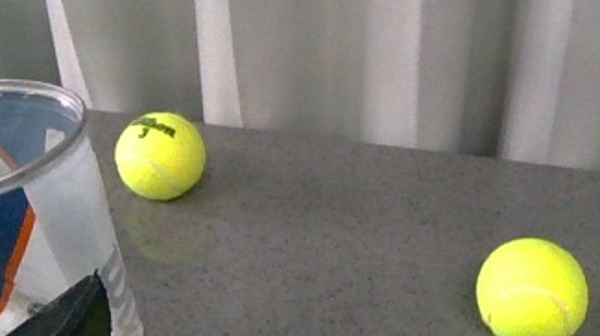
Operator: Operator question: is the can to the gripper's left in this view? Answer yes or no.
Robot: Yes
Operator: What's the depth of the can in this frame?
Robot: 27.7 cm
